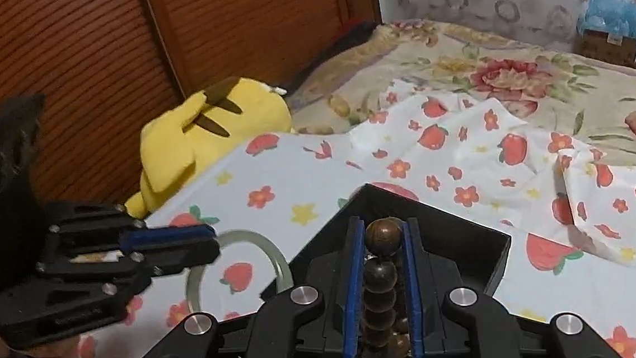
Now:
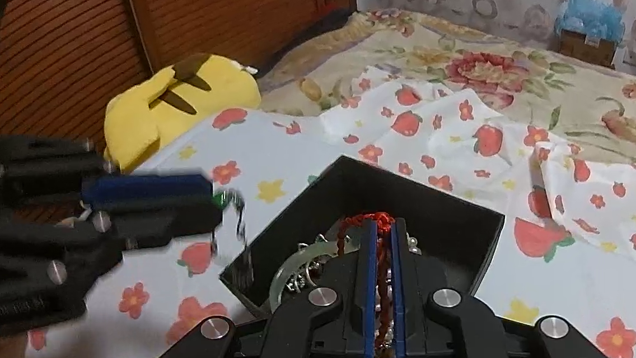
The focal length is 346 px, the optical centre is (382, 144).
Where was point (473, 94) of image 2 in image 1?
[497, 104]
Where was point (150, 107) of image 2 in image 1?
[184, 131]
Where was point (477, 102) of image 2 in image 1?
[502, 111]
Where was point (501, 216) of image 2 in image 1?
[508, 237]
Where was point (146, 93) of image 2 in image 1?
[179, 118]
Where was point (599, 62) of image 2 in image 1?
[623, 61]
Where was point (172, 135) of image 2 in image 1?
[207, 159]
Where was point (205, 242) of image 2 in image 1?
[245, 263]
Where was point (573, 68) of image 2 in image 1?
[596, 69]
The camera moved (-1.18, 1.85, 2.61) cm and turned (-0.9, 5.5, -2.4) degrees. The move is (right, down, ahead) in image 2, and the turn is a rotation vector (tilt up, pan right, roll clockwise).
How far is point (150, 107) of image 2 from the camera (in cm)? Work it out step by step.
Match in image 1: (184, 131)
Lens distortion: too large to triangulate
Depth ≈ 58.9 cm
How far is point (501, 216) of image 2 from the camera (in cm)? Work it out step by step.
Match in image 1: (508, 237)
Lens distortion: too large to triangulate
Depth ≈ 20.1 cm
